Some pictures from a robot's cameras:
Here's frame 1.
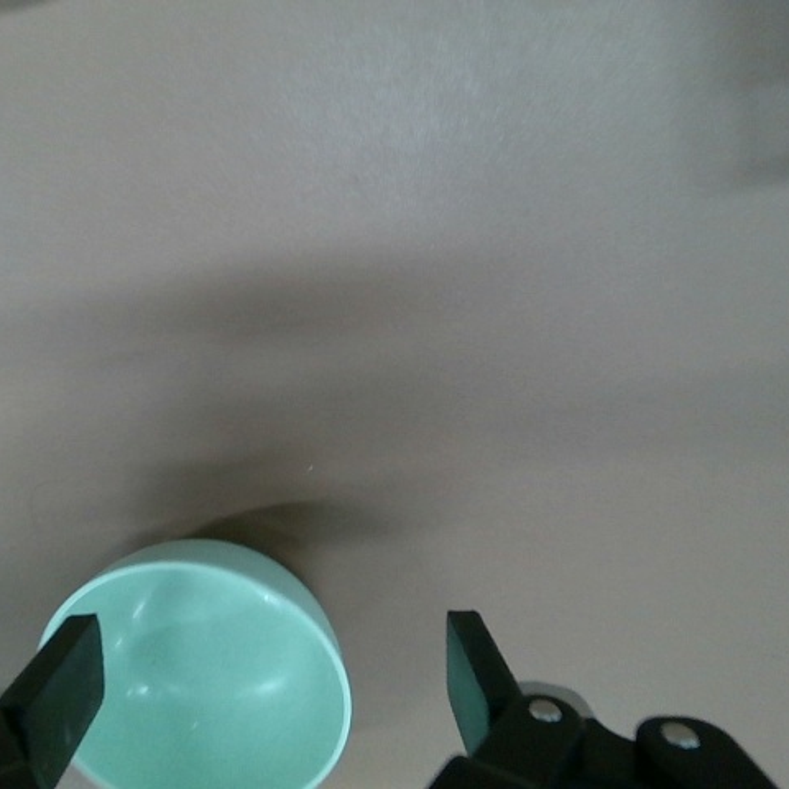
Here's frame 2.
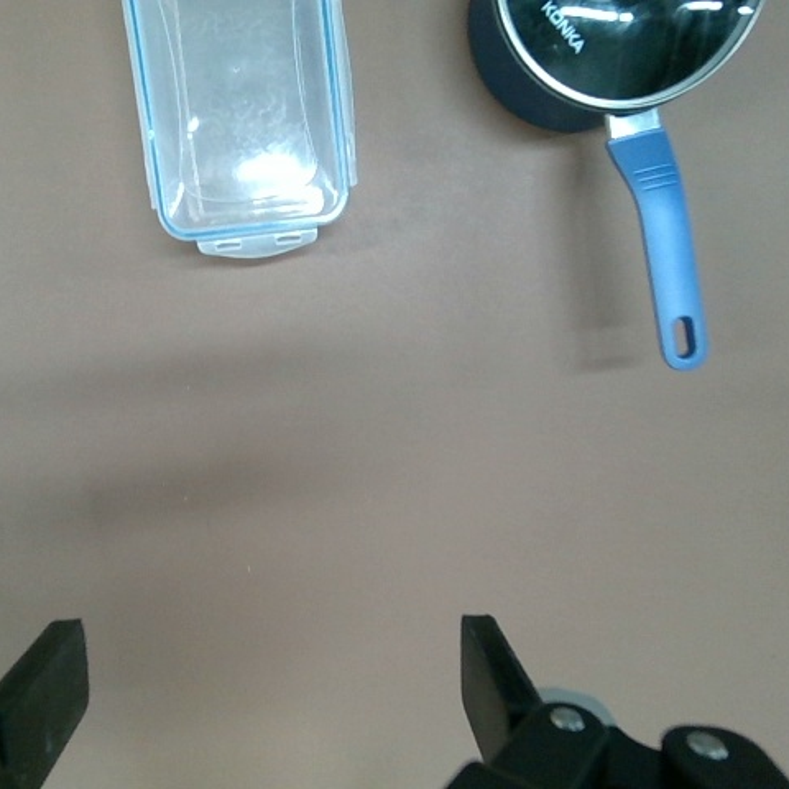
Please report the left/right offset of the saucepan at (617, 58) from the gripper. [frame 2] 21 centimetres right
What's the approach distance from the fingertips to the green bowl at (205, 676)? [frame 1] 14 centimetres
